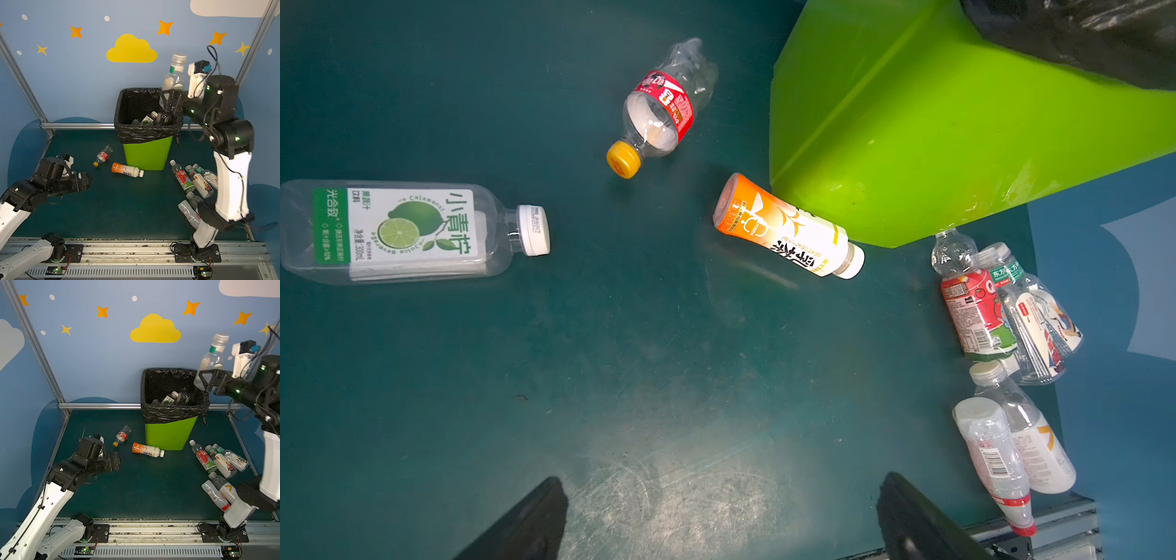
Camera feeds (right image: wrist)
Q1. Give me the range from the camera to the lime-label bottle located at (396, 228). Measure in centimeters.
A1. Close to 23.0 cm.

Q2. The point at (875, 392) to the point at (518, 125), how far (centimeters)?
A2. ~49.7 cm

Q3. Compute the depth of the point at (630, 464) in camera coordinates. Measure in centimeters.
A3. I'd estimate 29.7 cm.

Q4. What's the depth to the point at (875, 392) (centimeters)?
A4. Maybe 41.5 cm.

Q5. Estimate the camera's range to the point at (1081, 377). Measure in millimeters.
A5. Looks like 565 mm.

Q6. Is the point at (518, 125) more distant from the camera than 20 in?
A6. No

